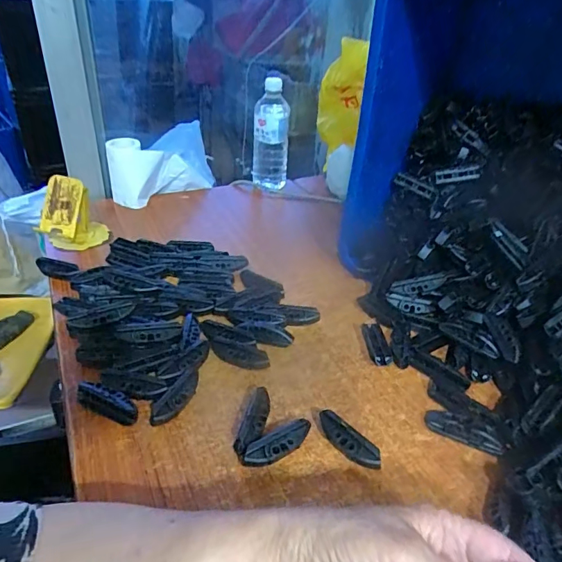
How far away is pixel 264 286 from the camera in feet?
1.98

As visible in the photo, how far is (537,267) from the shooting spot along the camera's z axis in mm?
560

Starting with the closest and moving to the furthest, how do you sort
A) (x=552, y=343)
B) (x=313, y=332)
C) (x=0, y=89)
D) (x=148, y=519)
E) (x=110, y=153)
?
(x=148, y=519) → (x=552, y=343) → (x=313, y=332) → (x=110, y=153) → (x=0, y=89)

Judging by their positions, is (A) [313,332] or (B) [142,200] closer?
(A) [313,332]

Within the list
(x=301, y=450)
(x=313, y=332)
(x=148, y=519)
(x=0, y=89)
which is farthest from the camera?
(x=0, y=89)

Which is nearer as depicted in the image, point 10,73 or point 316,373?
point 316,373

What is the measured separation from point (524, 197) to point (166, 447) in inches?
22.04

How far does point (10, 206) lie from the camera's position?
88.2 centimetres

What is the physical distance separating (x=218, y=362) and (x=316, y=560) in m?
0.27

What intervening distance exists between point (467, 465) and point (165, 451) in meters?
0.28

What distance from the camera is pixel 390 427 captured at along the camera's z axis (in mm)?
449

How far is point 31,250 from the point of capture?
1.11m

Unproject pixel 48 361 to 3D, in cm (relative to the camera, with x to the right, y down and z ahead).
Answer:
(-69.2, 24.0, 134.0)

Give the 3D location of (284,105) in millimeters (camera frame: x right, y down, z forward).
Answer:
(8, -349, 895)

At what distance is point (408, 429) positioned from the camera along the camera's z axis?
44.9 centimetres

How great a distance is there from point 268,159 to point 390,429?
64.0 cm

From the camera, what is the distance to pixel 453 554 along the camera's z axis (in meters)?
0.26

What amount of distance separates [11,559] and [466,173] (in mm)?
690

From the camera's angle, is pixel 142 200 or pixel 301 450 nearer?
pixel 301 450

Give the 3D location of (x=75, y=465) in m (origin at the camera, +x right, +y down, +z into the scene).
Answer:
(-0.179, 0.160, 0.392)

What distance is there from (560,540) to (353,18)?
165.0 centimetres

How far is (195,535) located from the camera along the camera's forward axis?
0.939 feet

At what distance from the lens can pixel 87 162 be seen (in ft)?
2.87
